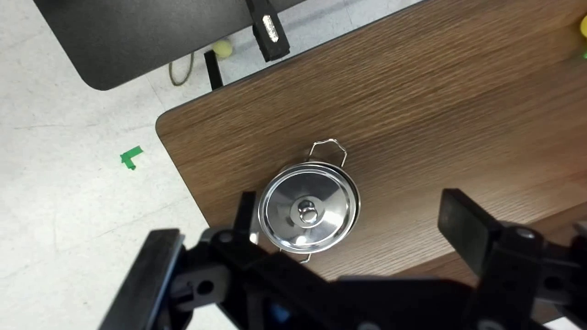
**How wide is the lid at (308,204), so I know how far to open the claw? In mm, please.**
104

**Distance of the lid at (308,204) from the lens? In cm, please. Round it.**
35

